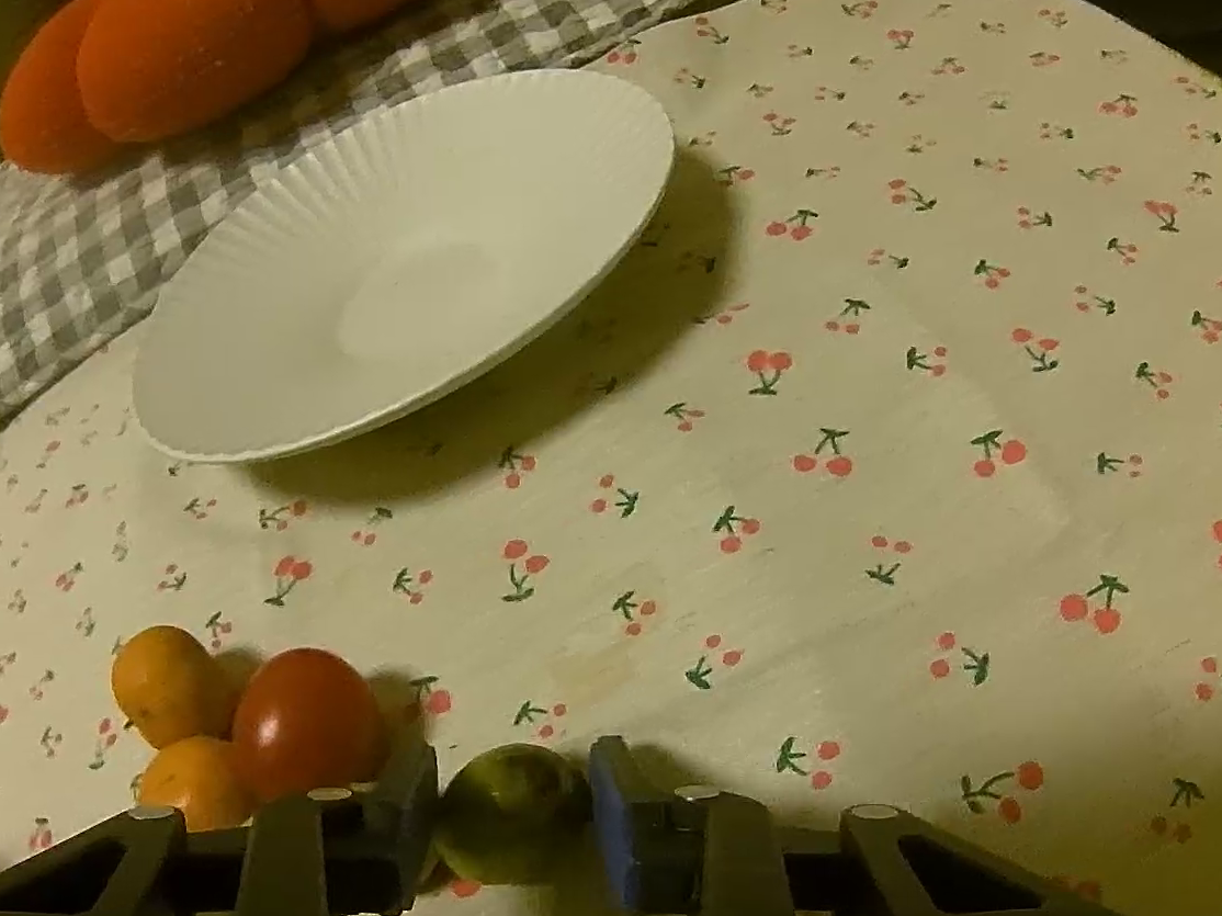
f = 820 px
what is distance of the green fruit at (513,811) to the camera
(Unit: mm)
around 132 mm
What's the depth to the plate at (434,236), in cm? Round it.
around 31 cm
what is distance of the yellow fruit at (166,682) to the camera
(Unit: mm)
around 197 mm
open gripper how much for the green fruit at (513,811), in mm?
around 24 mm
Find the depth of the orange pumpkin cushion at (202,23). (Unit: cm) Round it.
around 31 cm
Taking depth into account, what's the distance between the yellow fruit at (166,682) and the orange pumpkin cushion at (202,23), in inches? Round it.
around 12 in
